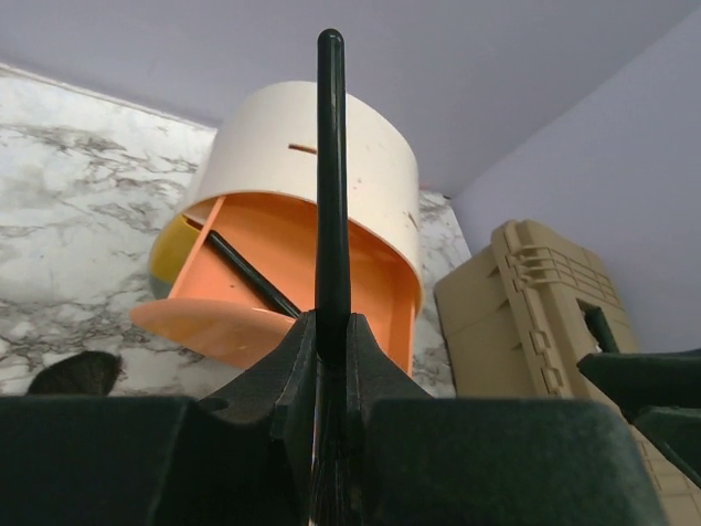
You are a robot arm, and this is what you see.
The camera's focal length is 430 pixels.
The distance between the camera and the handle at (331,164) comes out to 0.13 m.
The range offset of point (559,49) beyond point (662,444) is 0.47 m.
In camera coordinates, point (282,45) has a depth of 0.56 m.
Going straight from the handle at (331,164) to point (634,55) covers 0.83 m.
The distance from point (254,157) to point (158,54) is 0.31 m.
